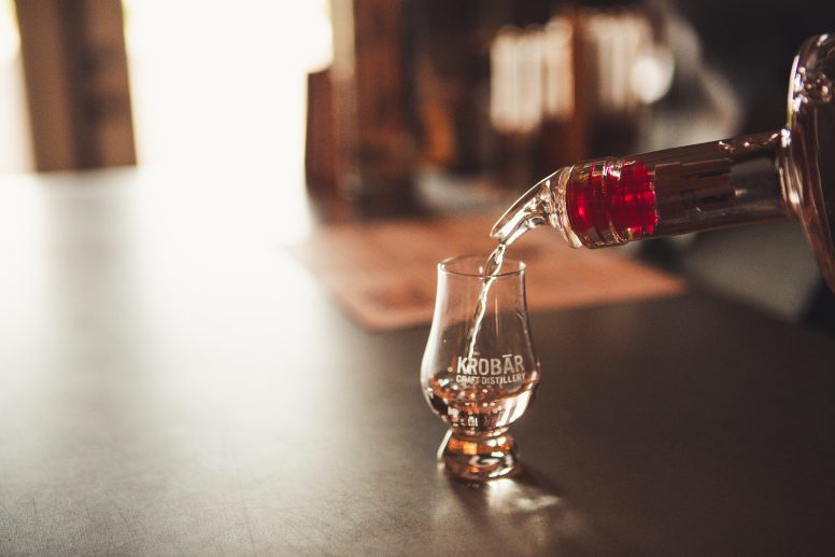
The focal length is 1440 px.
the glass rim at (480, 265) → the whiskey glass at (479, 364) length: 4.7 cm
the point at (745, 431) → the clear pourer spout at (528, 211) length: 14.9 cm
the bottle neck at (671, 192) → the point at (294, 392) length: 24.4 cm
